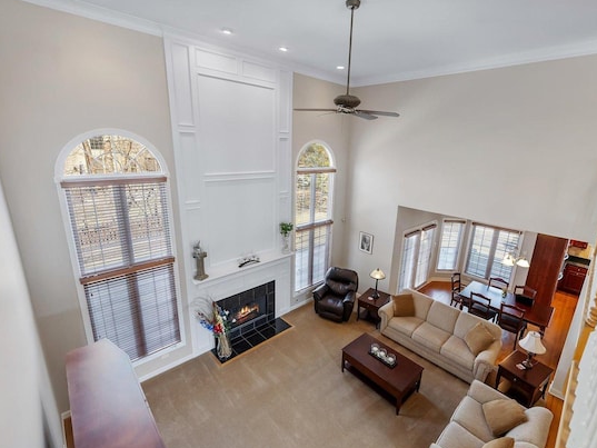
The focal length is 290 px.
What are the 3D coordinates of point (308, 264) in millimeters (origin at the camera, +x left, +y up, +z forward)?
(-287, -1020, 7503)

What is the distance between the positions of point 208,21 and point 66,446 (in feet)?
20.1

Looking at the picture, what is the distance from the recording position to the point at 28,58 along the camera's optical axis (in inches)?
141

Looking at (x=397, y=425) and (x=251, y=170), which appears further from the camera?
(x=251, y=170)

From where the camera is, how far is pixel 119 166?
14.5 ft

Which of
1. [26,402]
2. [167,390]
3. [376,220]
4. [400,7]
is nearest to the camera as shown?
[26,402]

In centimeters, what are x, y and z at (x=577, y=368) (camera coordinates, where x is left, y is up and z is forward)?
(-177, -91, 175)

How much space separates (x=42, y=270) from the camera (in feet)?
13.2

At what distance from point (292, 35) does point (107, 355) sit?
4.89 m

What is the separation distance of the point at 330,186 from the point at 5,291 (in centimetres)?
604

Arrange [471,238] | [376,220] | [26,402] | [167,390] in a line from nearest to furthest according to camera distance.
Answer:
[26,402], [167,390], [376,220], [471,238]

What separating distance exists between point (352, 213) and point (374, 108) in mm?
2675

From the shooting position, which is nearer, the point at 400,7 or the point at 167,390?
the point at 400,7

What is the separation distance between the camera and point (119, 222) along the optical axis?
4.53 m

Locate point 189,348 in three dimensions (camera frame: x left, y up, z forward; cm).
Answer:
(203, -234, 567)

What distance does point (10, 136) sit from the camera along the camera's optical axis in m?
3.61

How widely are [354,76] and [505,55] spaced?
9.80 feet

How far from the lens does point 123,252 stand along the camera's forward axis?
4.66 m

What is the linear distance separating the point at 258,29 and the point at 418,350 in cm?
640

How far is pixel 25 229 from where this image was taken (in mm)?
3843

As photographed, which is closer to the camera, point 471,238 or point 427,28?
point 427,28

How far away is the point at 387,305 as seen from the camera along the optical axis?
6370mm

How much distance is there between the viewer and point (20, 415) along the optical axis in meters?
2.29
